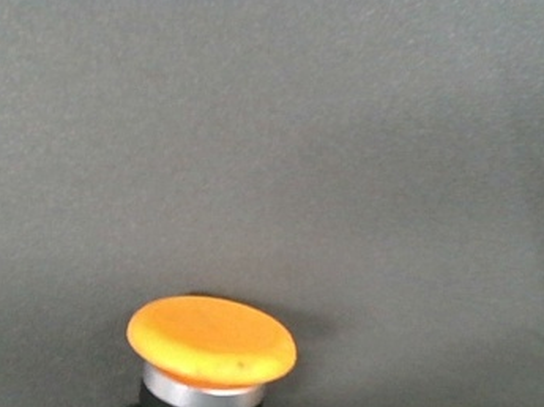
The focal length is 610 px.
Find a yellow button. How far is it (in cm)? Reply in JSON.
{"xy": [210, 341], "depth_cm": 13.7}
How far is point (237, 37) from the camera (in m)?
0.149
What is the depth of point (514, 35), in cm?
14.7
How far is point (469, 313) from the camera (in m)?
0.160
